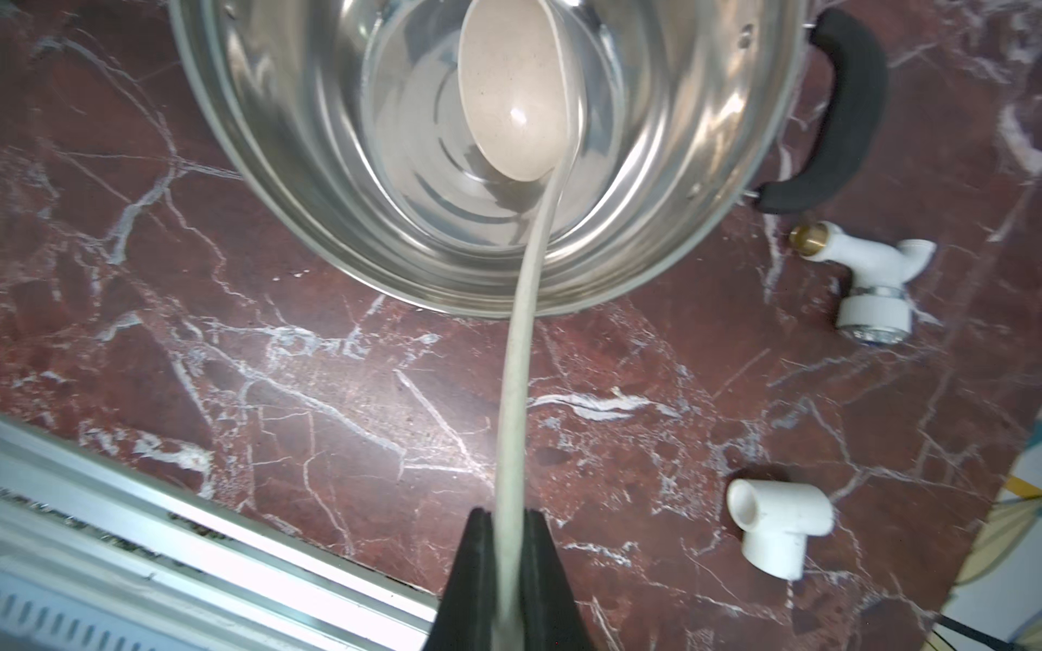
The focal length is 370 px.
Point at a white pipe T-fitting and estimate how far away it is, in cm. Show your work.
Position in the image: (781, 524)
Edges: (739, 528), (828, 534)
Span in pixels = √((828 − 739)² + (534 − 528)²) = 89 px
Actual span ≈ 6.4 cm
Distance = focal length × actual span / span in pixels = 370 × 6.4 / 89 = 26.6 cm
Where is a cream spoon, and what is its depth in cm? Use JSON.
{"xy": [516, 100], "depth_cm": 20.3}
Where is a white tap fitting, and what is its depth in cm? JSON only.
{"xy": [869, 282], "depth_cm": 27.6}
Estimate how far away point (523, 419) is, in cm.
9.3
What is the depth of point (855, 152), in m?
0.16
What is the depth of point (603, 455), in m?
0.29
